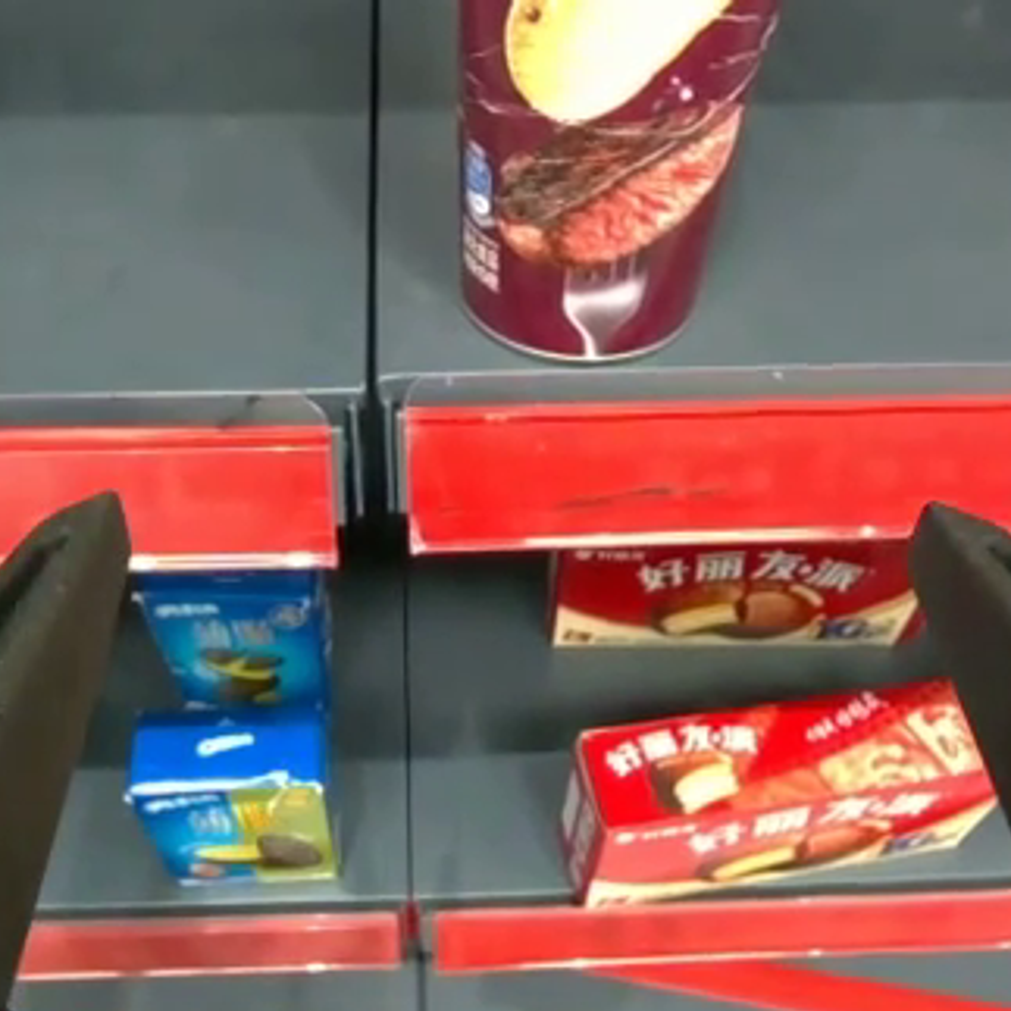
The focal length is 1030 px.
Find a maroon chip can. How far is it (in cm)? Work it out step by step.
Pixel: (608, 173)
Edge pixels: (464, 181), (724, 181)
Span in the image = 724 − 464 = 260 px
Physical span ≈ 5.9 cm
Distance from the camera = focal length × physical span / span in the image = 1030 × 5.9 / 260 = 23.4 cm
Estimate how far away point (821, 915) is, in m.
0.572
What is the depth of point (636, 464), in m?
0.265
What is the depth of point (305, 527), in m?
0.271
